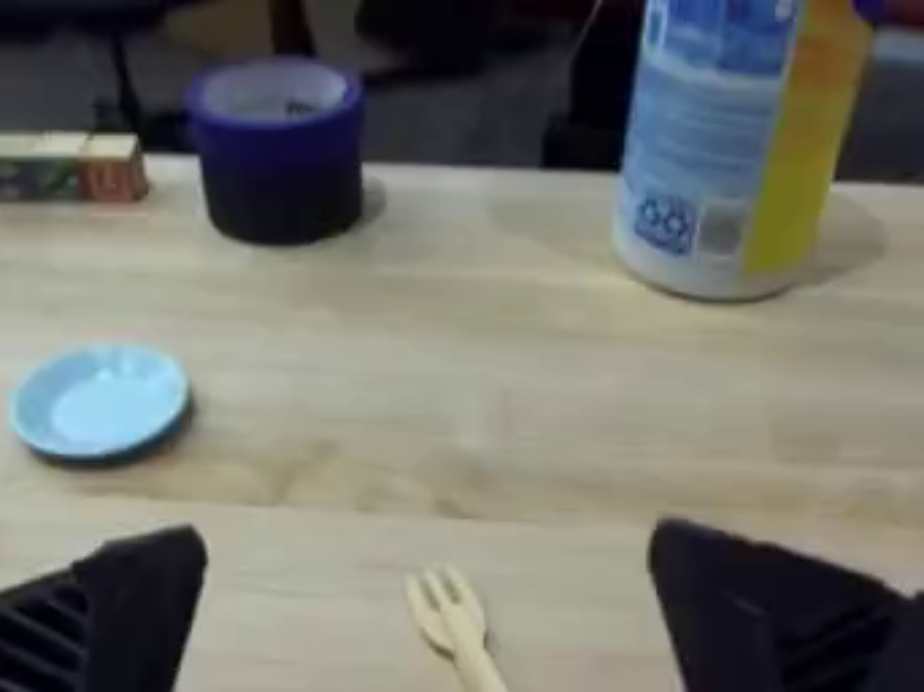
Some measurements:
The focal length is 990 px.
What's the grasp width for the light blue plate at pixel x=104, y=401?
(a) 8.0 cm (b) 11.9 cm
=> (a) 8.0 cm
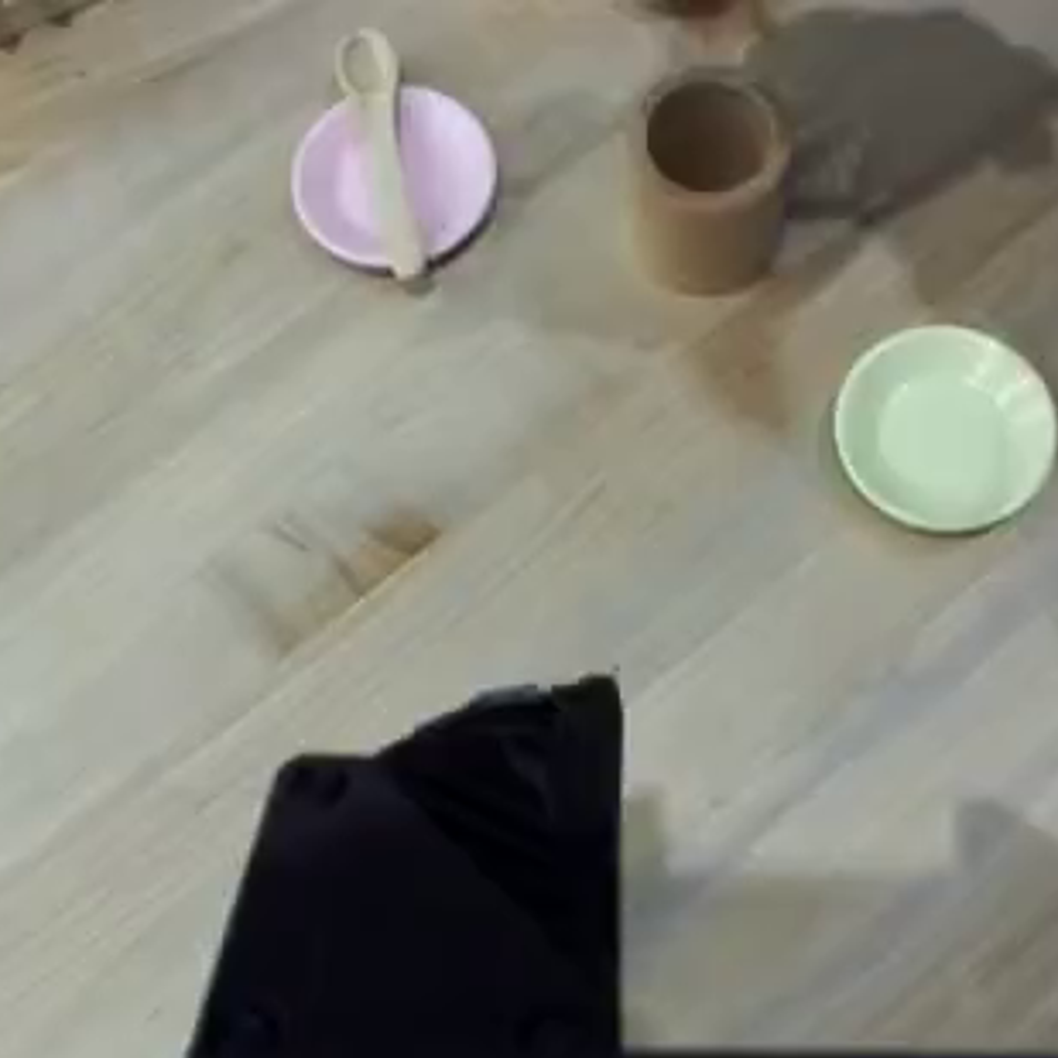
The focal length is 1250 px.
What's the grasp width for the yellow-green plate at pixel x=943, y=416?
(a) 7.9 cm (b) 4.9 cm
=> (a) 7.9 cm
